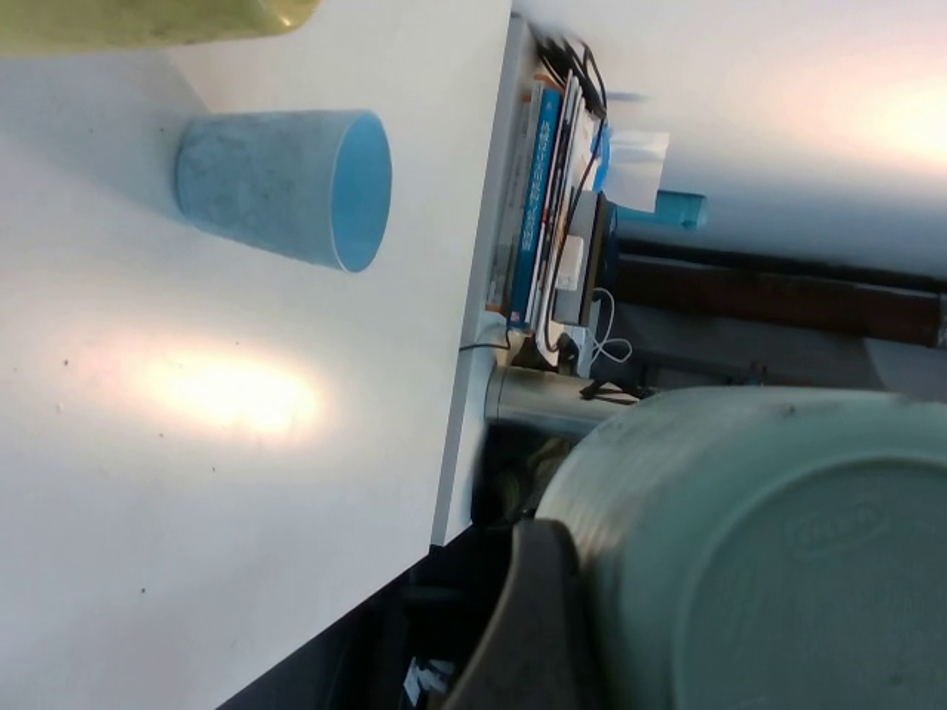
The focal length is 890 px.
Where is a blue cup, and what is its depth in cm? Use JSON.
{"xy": [287, 187], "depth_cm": 40.7}
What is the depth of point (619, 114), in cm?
136.4
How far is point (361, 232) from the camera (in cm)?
46.1
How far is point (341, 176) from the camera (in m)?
0.416
